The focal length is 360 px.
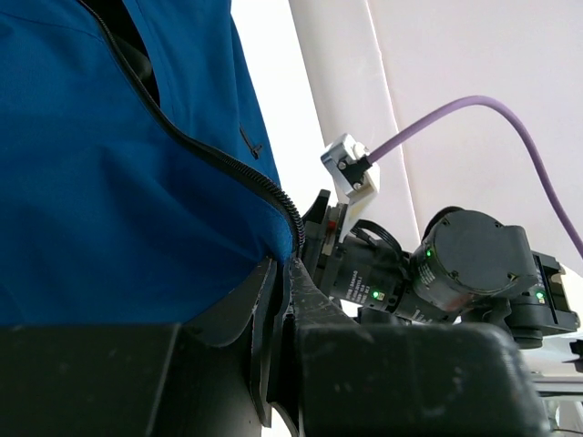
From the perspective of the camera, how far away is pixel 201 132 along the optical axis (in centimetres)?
35.5

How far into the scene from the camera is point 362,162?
0.868 feet

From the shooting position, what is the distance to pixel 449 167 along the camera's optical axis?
0.712 m

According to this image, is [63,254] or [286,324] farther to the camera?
[63,254]

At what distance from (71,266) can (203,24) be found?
11.11 inches

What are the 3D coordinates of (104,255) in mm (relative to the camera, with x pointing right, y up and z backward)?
(-117, -20, -218)

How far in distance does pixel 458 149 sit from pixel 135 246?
2.145 feet

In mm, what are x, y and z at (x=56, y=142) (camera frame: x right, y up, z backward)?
(-145, 49, -215)

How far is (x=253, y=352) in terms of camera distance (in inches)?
2.86

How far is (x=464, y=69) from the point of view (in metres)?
0.665

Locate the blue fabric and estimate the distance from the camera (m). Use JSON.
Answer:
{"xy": [109, 182], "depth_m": 0.228}

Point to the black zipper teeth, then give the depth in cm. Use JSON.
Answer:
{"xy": [228, 164], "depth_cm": 17.2}

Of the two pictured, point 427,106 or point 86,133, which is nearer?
point 86,133

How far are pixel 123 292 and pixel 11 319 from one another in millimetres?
56

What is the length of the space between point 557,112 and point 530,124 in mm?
42

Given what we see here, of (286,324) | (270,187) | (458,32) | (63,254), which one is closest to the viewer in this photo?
(286,324)

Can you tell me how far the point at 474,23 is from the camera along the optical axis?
643 millimetres

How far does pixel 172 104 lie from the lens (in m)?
0.321

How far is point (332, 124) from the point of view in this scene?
31.46 inches
